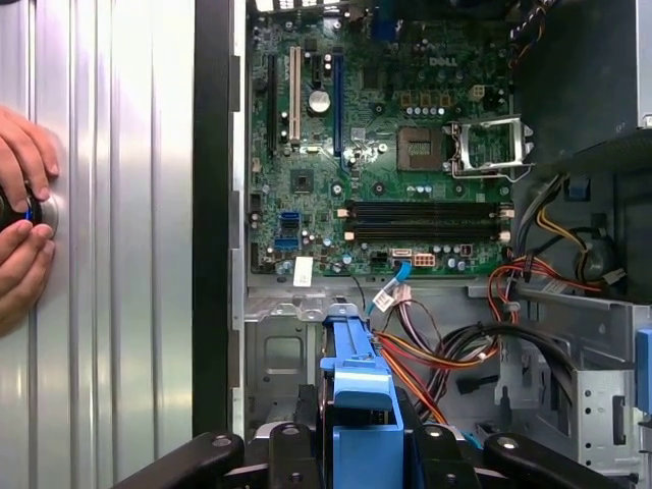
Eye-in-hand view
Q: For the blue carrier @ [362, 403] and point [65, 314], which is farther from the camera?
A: Point [65, 314].
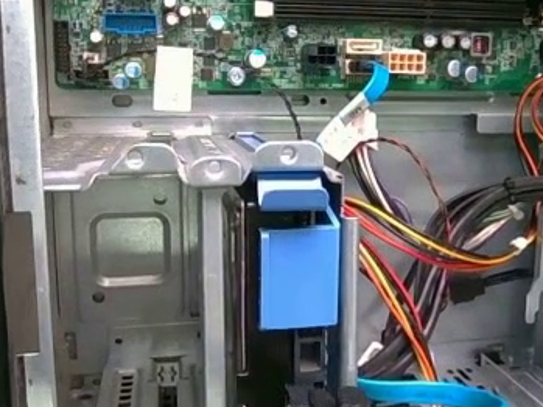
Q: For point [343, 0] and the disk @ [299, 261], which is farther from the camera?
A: Point [343, 0].
